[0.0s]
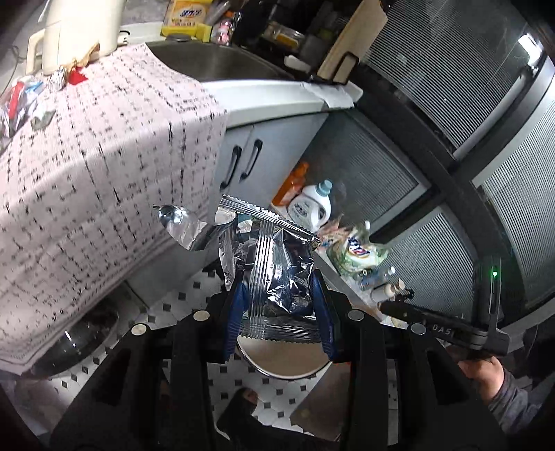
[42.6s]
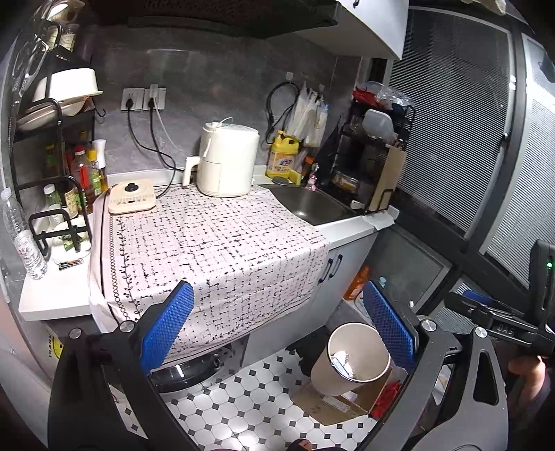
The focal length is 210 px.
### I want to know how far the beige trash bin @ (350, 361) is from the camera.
71 cm

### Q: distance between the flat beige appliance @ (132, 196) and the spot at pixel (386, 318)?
75 cm

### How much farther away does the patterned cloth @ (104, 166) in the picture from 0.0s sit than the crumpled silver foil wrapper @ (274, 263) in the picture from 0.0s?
4 cm

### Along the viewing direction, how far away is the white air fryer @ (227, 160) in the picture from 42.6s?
69 cm

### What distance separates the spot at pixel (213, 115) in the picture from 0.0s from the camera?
26 cm

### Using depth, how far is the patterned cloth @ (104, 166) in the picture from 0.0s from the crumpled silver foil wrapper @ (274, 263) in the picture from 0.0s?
21 cm

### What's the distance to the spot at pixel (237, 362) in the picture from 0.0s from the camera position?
86 cm

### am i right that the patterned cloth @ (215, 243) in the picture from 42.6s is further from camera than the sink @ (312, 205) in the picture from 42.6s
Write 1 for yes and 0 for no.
0

